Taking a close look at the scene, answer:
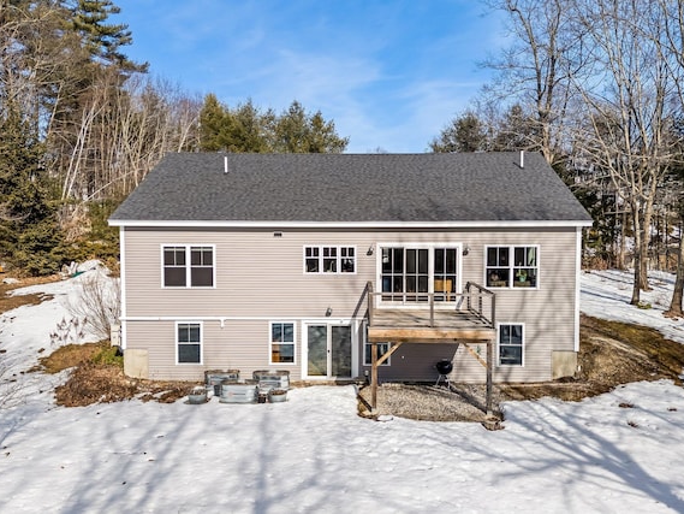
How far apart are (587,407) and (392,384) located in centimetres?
507

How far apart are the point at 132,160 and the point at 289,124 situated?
40.6 ft

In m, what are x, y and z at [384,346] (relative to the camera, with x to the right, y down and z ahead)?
(1.28, 2.69, 12.94)

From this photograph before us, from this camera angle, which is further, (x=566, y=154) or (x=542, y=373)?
(x=566, y=154)

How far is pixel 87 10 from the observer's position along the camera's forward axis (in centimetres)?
3375

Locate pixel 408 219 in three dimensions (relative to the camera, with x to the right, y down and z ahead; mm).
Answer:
(1915, -1077, 12329)

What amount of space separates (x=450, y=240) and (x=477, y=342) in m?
3.31

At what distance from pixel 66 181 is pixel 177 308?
2157cm

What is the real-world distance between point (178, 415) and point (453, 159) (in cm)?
1229

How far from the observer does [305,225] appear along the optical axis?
40.8 ft

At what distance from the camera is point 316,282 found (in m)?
12.8

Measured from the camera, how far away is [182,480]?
7.76 m

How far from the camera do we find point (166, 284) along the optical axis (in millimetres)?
12819

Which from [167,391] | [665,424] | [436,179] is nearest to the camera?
[665,424]

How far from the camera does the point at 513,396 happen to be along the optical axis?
11.6 metres

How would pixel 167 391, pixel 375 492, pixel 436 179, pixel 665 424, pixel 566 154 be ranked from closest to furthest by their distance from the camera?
pixel 375 492, pixel 665 424, pixel 167 391, pixel 436 179, pixel 566 154

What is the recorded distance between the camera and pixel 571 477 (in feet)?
25.4

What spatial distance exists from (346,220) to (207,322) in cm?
514

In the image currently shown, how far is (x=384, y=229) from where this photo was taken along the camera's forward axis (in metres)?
12.6

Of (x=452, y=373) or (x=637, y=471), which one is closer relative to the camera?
(x=637, y=471)

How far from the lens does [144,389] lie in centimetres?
1226

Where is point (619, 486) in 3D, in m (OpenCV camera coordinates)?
(4.87, 4.02, 7.41)
